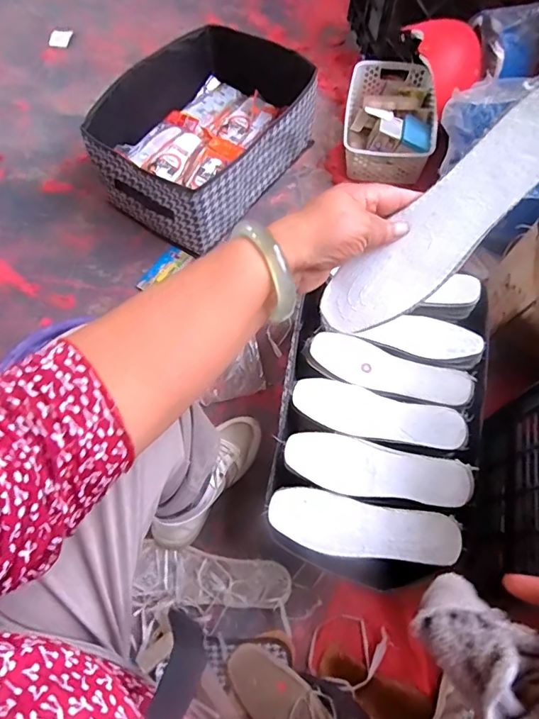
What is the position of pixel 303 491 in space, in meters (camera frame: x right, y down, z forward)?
(0.044, 0.171, 0.598)

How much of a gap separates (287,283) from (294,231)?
36 mm

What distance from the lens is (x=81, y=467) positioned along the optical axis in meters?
0.27

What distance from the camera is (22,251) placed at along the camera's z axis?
1001 mm

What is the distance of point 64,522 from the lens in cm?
27.8

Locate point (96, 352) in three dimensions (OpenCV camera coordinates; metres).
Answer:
(-0.105, -0.005, 0.282)

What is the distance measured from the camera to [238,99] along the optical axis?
1.10 meters

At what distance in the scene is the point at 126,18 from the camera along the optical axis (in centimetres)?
132.6

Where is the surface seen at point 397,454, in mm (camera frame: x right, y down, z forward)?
(169, 125, 609)

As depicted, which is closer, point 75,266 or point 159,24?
point 75,266

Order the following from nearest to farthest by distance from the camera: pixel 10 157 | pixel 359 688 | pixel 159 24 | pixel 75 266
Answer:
pixel 359 688 < pixel 75 266 < pixel 10 157 < pixel 159 24

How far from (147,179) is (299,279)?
0.64 m

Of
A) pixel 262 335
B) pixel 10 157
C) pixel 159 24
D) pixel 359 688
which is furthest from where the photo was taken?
pixel 159 24

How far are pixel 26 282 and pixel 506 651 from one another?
1.03 m

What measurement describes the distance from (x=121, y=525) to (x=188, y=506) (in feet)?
0.86

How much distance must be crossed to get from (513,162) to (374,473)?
15.52 inches

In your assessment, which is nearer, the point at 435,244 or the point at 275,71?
the point at 435,244

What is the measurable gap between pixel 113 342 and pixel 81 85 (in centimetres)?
121.4

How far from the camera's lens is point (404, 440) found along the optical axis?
62.6cm

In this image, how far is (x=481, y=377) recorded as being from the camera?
68.0 cm

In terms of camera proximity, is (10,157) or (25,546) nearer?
(25,546)

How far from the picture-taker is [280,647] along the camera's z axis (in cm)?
68.6

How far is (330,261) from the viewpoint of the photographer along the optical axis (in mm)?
328
